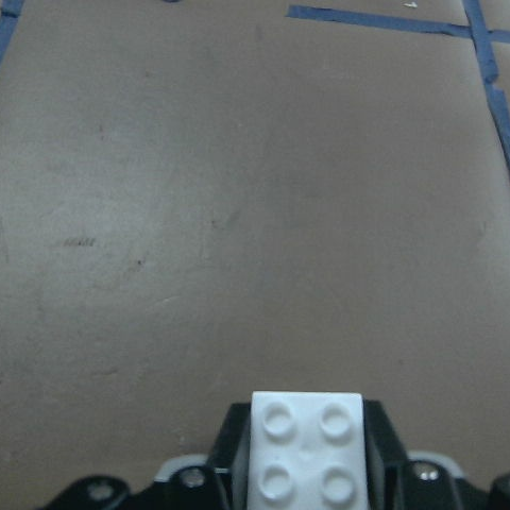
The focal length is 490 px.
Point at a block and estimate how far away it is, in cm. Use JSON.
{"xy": [308, 462], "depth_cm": 13.3}
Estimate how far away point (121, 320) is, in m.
0.174
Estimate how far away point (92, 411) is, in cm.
15.9
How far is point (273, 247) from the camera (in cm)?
19.4
